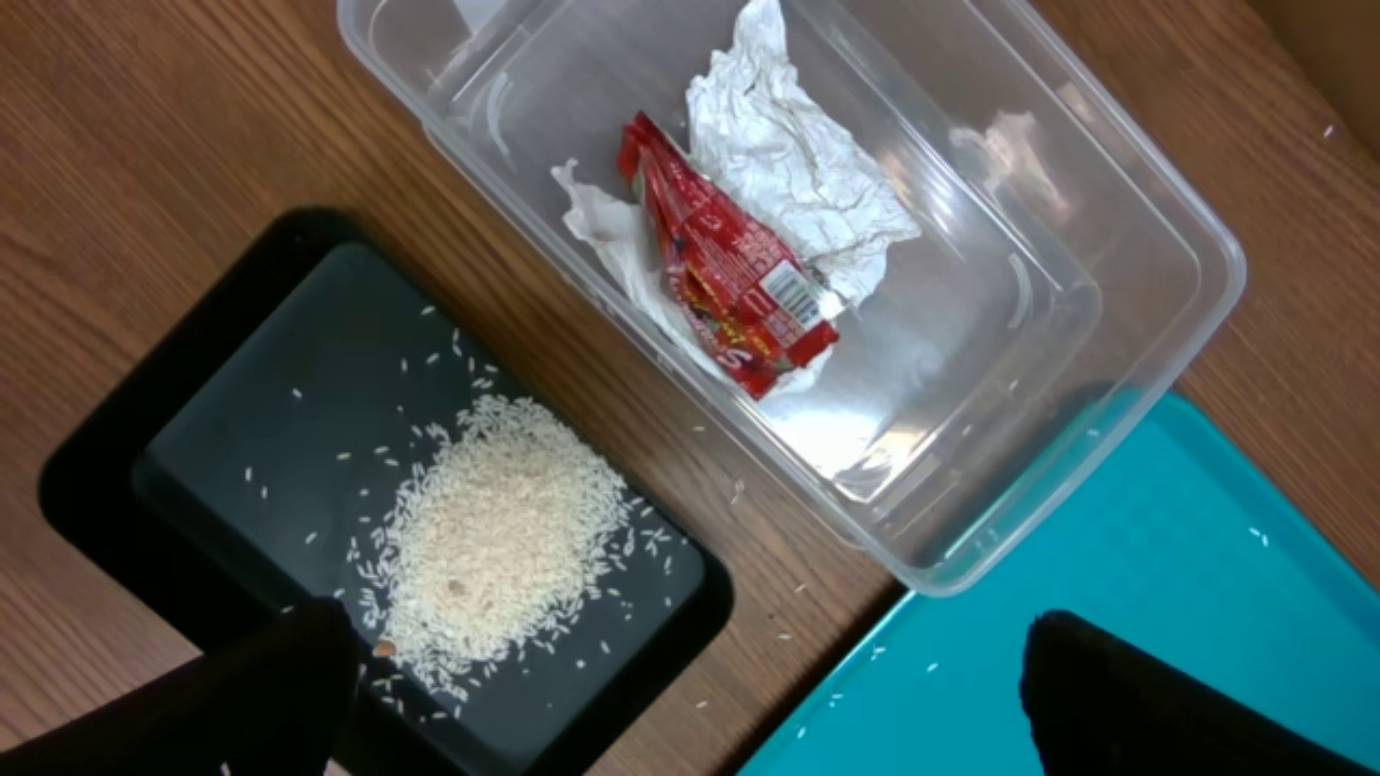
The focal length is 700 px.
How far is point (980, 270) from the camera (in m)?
0.36
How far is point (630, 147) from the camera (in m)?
0.32
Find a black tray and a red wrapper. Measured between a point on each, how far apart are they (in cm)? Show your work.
Black tray: at (270, 389), depth ~ 34.0 cm
Red wrapper: at (744, 289), depth ~ 31.5 cm
Offset in the image plane ~ 23.4 cm
Depth offset = 34.0 - 31.5 = 2.5 cm
Total distance = sqrt(offset in the image plane**2 + depth offset**2) = sqrt(23.4**2 + 2.5**2) = 23.5 cm
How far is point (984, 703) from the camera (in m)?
0.38
